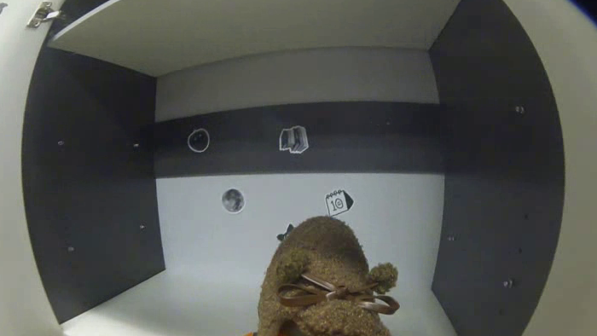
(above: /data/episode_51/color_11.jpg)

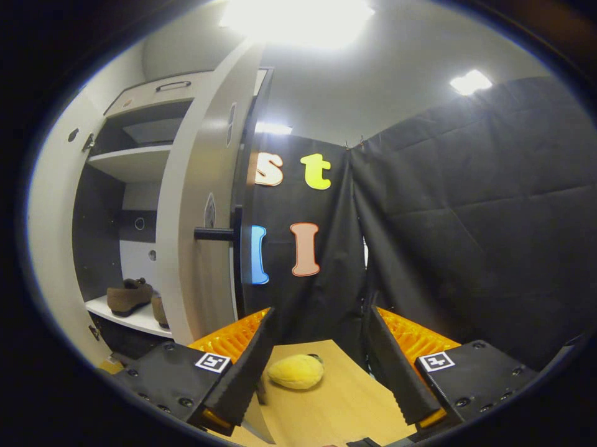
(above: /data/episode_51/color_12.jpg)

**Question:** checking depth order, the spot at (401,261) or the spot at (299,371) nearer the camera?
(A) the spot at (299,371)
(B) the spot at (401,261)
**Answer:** (A)

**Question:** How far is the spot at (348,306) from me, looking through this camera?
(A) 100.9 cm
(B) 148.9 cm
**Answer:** (A)

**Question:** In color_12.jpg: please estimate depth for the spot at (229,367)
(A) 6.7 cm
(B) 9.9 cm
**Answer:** (A)

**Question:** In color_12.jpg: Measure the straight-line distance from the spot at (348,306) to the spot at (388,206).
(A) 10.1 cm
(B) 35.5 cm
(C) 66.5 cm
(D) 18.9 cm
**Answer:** (C)

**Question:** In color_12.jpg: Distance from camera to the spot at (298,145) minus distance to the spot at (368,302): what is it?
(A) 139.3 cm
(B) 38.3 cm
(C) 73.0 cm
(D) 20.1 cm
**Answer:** (D)

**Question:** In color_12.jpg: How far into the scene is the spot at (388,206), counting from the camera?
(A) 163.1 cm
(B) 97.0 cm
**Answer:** (B)

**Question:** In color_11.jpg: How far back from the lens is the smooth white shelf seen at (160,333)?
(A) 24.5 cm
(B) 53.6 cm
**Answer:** (A)

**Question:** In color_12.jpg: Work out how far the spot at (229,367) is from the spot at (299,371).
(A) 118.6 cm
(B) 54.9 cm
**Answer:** (B)

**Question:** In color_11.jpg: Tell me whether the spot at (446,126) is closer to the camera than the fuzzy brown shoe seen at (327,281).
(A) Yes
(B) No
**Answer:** (B)

